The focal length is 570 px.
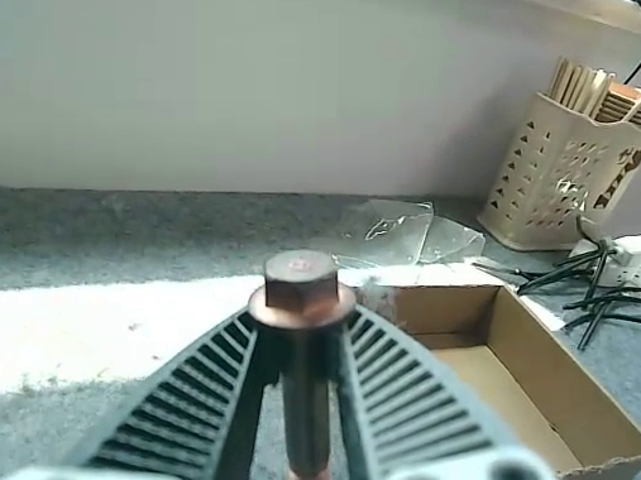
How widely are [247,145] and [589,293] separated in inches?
14.40

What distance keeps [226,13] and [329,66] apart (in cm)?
11.0

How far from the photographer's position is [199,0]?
0.446 meters

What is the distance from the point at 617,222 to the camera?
0.813m

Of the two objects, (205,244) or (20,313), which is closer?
(20,313)

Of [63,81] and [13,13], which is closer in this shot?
[13,13]

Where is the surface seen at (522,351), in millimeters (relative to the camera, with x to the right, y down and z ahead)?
(146, 81, 417)

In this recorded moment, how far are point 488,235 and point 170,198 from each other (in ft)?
1.169

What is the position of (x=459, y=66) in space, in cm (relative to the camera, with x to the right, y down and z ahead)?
(14.5, -18.1, 58.9)

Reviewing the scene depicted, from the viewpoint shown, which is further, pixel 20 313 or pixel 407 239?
pixel 407 239

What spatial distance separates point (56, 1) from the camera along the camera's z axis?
0.404m

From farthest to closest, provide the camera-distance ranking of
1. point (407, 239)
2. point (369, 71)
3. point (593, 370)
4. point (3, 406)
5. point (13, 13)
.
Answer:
point (407, 239) > point (369, 71) > point (593, 370) > point (13, 13) > point (3, 406)

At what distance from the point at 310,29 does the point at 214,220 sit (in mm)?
194

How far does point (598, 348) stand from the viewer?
1.712 ft

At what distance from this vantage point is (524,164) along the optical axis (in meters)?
0.595

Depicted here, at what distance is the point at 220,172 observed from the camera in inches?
21.23

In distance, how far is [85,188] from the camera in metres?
0.490

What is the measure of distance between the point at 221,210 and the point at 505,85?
343 mm

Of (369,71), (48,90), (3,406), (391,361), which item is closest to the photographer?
(391,361)

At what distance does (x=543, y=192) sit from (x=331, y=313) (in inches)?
21.02

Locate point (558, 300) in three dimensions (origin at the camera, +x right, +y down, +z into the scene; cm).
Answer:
(23.6, 5.9, 57.1)

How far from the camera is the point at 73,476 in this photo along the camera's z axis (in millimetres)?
76

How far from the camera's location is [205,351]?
111 millimetres
